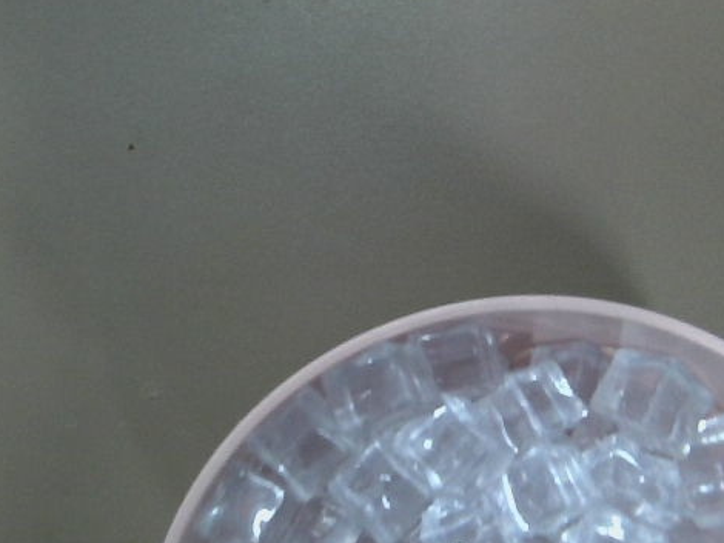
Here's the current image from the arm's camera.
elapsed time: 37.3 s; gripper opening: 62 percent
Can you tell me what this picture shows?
It shows part of a round, pale pink container filled with clear, ice-like cubes, seen from above on a plain greyish surface.
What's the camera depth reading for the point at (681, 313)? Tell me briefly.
Depth: 11.0 inches.
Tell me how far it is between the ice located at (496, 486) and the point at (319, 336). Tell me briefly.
Estimated: 3.7 inches.
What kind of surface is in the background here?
A plain, smooth grey-green surface.
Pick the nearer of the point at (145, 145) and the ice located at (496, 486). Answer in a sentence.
The ice located at (496, 486) is closer.
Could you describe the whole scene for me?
A round container with a pale pinkish rim is cut off by the bottom and right edges of the photo, and it holds many shiny, transparent cubes that look like ice. The rest of the view is a mostly bare, dull greyish surface with a tiny dark speck at the upper left. A soft shadow falls on the surface near the container.
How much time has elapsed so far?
The elapsed time is 37.3 s.
